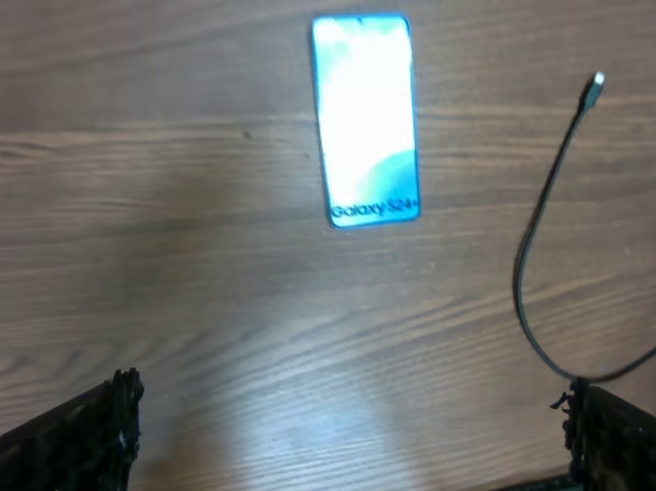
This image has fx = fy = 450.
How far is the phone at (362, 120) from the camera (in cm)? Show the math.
Physical span ≈ 7.6 cm
Edges: (319, 123), (415, 117)
Apparent span = √((415 − 319)² + (123 − 117)²) = 96 px
Distance = focal length × physical span / apparent span = 450 × 7.6 / 96 = 35.6 cm
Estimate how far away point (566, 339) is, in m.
0.43
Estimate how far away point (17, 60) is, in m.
0.30
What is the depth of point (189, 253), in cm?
34.6
